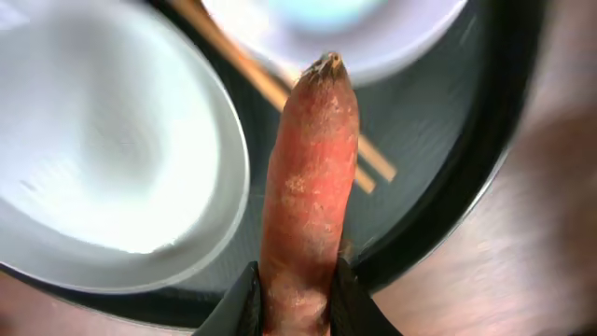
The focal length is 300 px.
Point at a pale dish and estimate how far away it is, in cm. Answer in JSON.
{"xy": [103, 160], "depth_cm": 18.7}
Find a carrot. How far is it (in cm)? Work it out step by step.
Location: (310, 177)
Edges: (266, 189), (347, 201)
Size in the image = sqrt((347 - 266)**2 + (201 - 189)**2) = 82 px
Actual size ~ 2.2 cm
Depth = focal length * actual size / size in the image = 300 * 2.2 / 82 = 8.0 cm
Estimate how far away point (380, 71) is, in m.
0.178
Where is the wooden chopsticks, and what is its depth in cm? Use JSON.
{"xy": [375, 160], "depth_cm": 20.0}
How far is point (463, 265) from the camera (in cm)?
24.5
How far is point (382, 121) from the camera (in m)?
0.190
